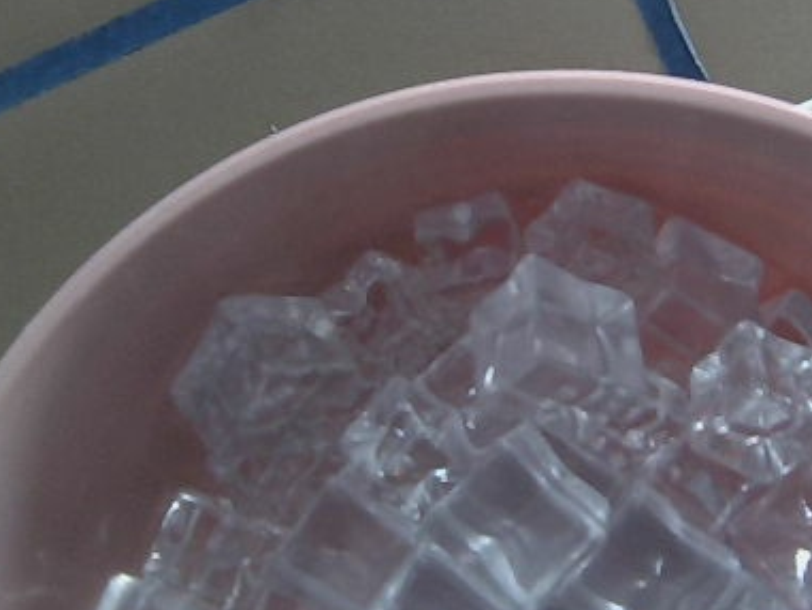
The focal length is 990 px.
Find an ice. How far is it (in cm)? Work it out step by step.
Position in the image: (759, 389)
Edge pixels: (710, 354), (811, 455)
Span in the image = √((811 − 710)² + (455 − 354)²) = 143 px
Physical span ≈ 2.5 cm
Depth = focal length × physical span ÷ span in the image = 990 × 2.5 ÷ 143 = 17.3 cm
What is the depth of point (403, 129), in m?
0.144
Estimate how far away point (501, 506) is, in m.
0.174
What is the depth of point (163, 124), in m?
0.248
